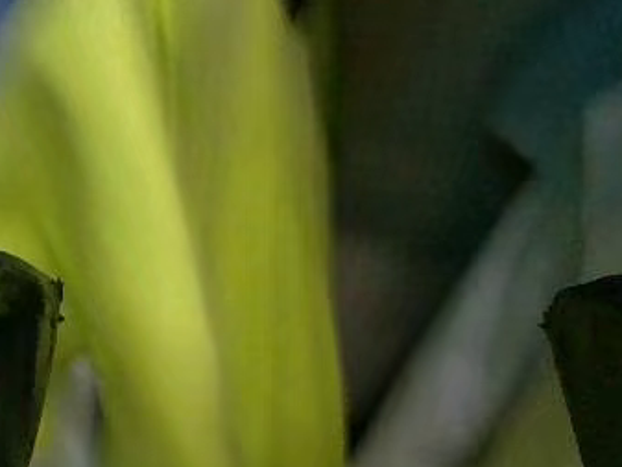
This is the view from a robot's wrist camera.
Comparing the point at (569, 307) with the point at (8, 311), the nearer to the camera is the point at (8, 311).
Comparing the point at (608, 327) with the point at (91, 248), the nearer to the camera is the point at (608, 327).
Comparing the point at (48, 226) with the point at (26, 342), the nearer to the camera is the point at (26, 342).
The depth of the point at (567, 294) is 104 mm.
Measured in 3D, the distance from the point at (91, 248) to the point at (8, 311) is 36 mm.
